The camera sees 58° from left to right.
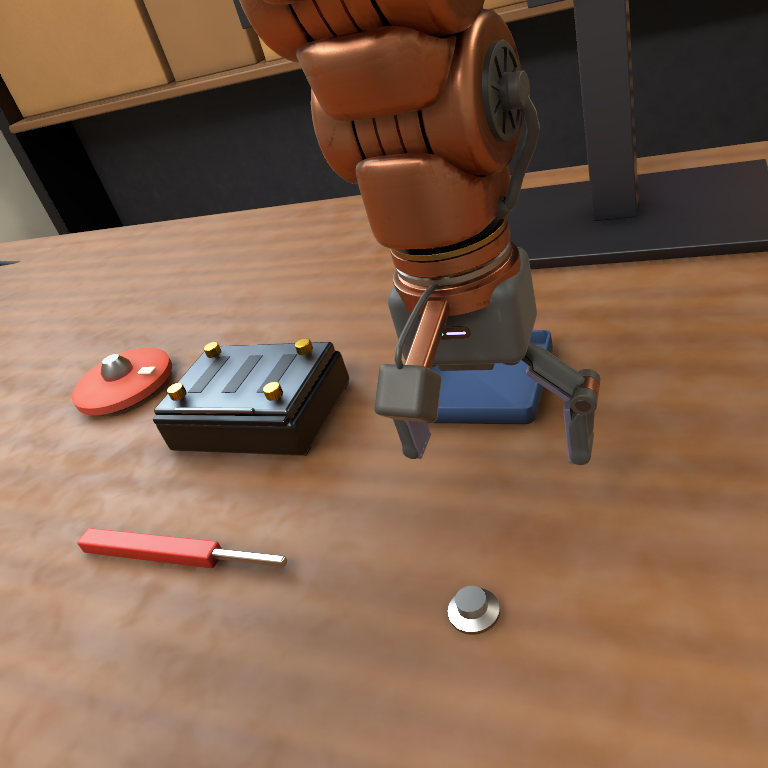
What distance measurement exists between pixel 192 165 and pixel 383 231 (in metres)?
3.154

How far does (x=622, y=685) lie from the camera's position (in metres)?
0.387

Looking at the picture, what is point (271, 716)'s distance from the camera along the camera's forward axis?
428mm

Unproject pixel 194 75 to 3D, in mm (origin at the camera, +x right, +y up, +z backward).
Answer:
(-731, 1190, -2652)

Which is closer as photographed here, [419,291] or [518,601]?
[419,291]

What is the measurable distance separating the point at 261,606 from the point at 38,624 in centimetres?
19.1

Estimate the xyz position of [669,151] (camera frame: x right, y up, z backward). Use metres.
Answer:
(1.042, 0.849, -2.509)

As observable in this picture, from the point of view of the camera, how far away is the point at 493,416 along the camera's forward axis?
590 mm

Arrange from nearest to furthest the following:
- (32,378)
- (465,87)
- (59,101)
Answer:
(465,87), (32,378), (59,101)

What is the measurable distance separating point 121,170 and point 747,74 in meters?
2.712

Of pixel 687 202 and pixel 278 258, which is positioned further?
pixel 278 258

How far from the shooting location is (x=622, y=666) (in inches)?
15.60

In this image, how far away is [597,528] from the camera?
480 mm

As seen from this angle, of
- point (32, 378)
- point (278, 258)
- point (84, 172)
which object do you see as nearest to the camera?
point (32, 378)

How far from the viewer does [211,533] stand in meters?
0.578

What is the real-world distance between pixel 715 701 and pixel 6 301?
1.223 metres

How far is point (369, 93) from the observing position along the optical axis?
11.01 inches

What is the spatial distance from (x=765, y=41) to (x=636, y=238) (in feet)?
6.441

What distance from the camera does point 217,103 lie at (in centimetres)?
297.2

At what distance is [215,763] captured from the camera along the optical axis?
41.2cm

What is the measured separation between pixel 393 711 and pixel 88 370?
0.657m

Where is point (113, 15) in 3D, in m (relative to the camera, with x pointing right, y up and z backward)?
(-1.018, 1.386, -2.586)

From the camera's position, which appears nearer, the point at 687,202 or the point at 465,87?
the point at 465,87
